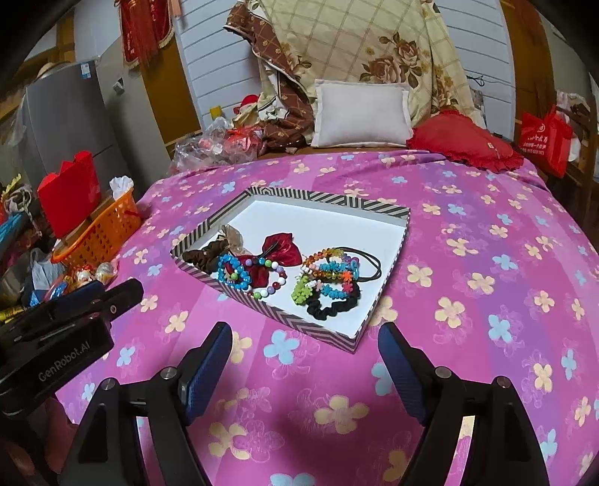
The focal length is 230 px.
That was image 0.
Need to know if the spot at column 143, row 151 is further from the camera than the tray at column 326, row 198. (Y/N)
Y

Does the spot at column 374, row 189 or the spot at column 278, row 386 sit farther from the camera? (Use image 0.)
spot at column 374, row 189

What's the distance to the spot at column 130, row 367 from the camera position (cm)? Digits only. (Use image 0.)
23.4

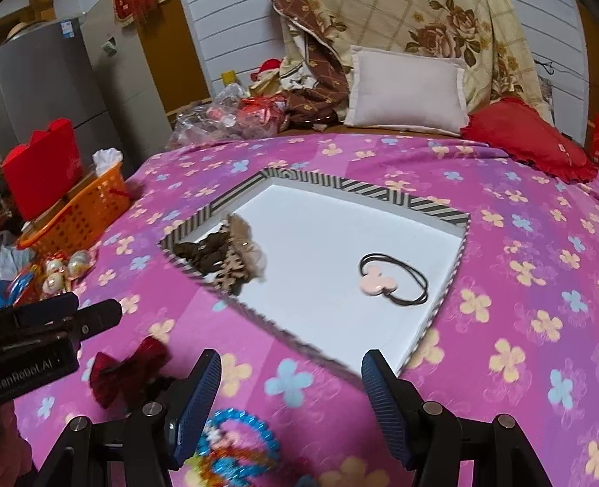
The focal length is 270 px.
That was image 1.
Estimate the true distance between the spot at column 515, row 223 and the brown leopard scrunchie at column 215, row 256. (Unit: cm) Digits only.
41.1

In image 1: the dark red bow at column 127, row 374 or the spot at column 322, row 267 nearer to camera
dark red bow at column 127, row 374

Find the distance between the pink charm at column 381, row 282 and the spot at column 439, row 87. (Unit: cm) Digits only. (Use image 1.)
82.1

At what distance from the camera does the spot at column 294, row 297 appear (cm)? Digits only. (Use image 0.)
26.6

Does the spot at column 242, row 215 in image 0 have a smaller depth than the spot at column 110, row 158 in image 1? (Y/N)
Y

